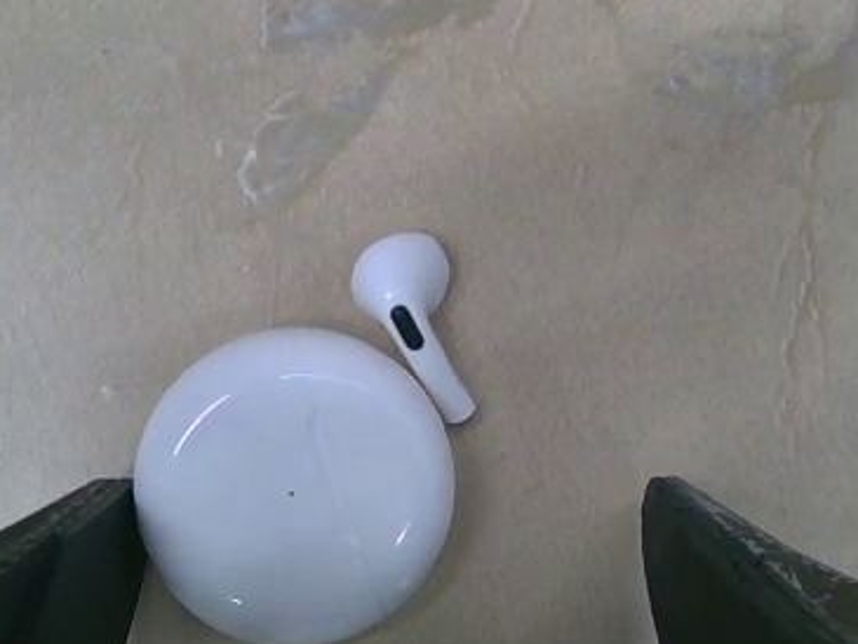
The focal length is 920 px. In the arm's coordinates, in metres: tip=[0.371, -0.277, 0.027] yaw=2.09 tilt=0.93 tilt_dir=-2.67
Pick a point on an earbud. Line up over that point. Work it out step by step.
Earbud: pixel (403, 273)
Spot straight below the gripper: (386, 500)
Offset right in the image ≈ 0.002 m
Offset up in the image ≈ 0.036 m
Image right, in the arm's axes = (cos(yaw), sin(yaw)) = (cos(2.09), sin(2.09)) = (-0.496, 0.868)
Image up, in the arm's axes = (-sin(yaw), cos(yaw)) = (-0.868, -0.496)
Move = offset right × image right + offset up × image up = 0.002 × (-0.496, 0.868) + 0.036 × (-0.868, -0.496) = (-0.032, -0.016) m
Target = tip + move = (0.371, -0.277) + (-0.032, -0.016) = (0.339, -0.293) m
Distance to move = √((-0.032)² + (-0.016)²) = 0.036 m
Lined up before moving (within 0.02 m)? 0.036 ≥ 0.02, so no
